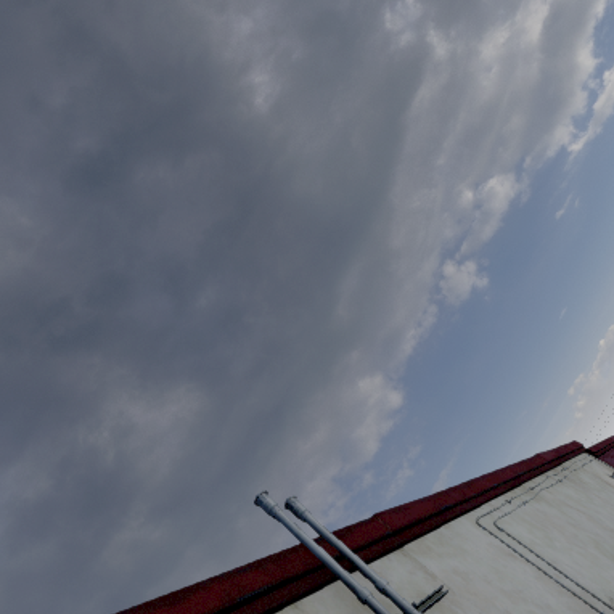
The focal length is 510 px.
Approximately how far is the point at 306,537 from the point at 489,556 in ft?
6.26

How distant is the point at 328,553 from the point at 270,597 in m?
0.60

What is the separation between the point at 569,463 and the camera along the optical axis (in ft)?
27.5

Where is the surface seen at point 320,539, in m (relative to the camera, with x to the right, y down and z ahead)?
(0.08, 1.45, 3.02)

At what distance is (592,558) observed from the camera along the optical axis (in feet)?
16.0

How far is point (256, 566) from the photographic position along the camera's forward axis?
2513 millimetres

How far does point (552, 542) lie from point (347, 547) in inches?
111

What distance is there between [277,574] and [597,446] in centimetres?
1018

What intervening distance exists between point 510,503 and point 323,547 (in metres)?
3.21

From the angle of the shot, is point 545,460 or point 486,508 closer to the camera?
point 486,508

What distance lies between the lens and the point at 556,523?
213 inches

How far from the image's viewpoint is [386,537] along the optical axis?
134 inches

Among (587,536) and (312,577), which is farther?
(587,536)

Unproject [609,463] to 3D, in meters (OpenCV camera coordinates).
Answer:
(5.78, 3.11, 9.97)

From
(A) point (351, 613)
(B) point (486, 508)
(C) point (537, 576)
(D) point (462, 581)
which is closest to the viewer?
(A) point (351, 613)

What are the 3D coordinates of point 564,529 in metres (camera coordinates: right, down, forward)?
(2.68, 2.38, 5.31)

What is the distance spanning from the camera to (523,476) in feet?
20.7

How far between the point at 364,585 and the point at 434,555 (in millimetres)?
939

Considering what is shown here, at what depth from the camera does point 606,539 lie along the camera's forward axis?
5.59 m

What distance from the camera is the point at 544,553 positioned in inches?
177

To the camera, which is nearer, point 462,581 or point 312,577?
point 312,577

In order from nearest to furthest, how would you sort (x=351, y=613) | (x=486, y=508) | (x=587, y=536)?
(x=351, y=613)
(x=486, y=508)
(x=587, y=536)

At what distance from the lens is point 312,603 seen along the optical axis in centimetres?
255
